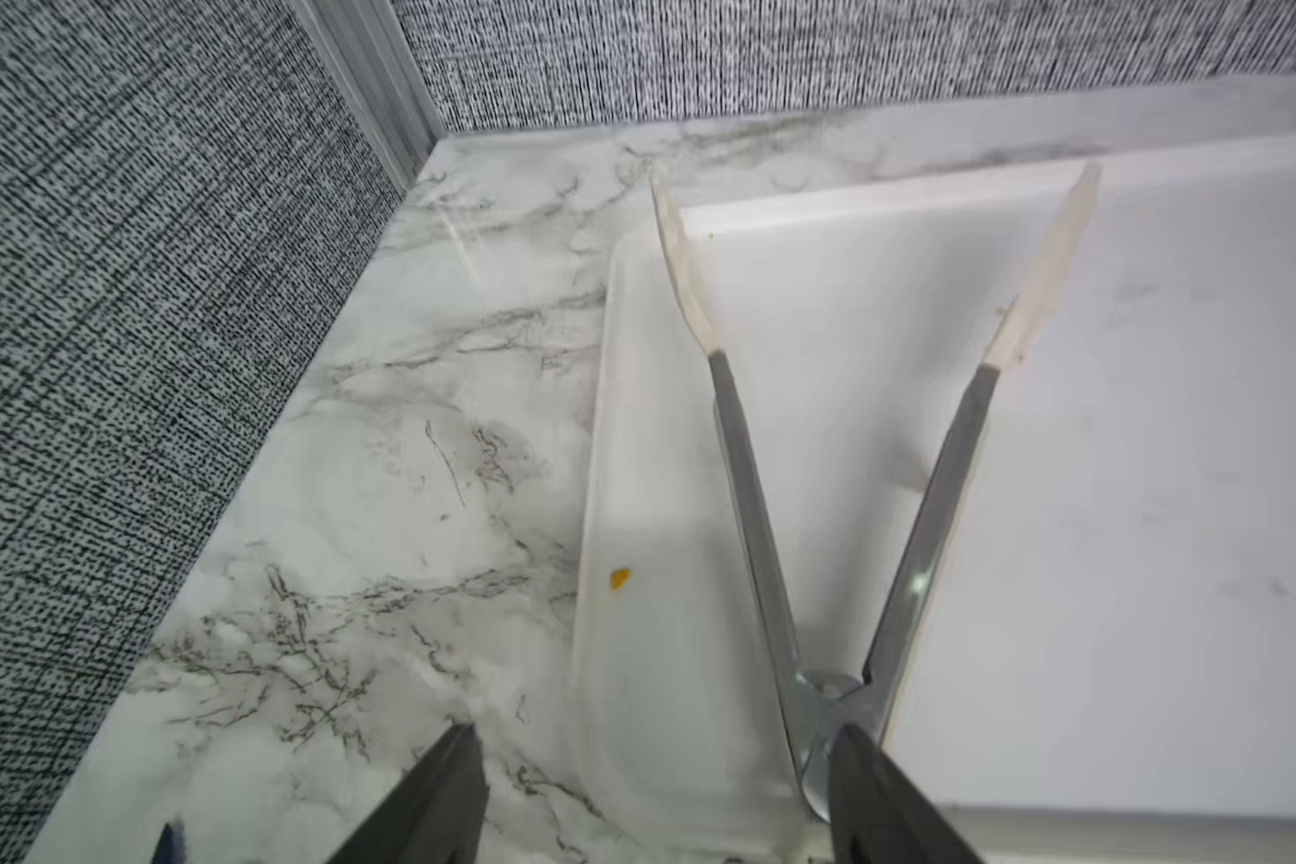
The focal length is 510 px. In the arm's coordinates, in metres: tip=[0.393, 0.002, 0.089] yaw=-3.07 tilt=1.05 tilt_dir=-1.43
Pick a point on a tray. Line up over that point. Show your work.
Tray: at (1124, 506)
Spot straight below the gripper: (675, 774)
Offset right in the image: about 0.158 m
Offset up in the image: about 0.073 m
Image right, in the arm's axes = (cos(yaw), sin(yaw)) = (cos(-3.07), sin(-3.07)) = (-0.997, -0.072)
Image up, in the arm's axes = (-sin(yaw), cos(yaw)) = (0.072, -0.997)
Move = offset right * image right + offset up * image up = 0.158 * (-0.997, -0.072) + 0.073 * (0.072, -0.997) = (-0.152, -0.084) m
Target = tip + move = (0.393, 0.002) + (-0.152, -0.084) = (0.241, -0.082) m
Length of the move = sqrt((-0.152)^2 + (-0.084)^2) = 0.174 m
Lined up to begin with (within 0.02 m)? 0.174 >= 0.02, so no
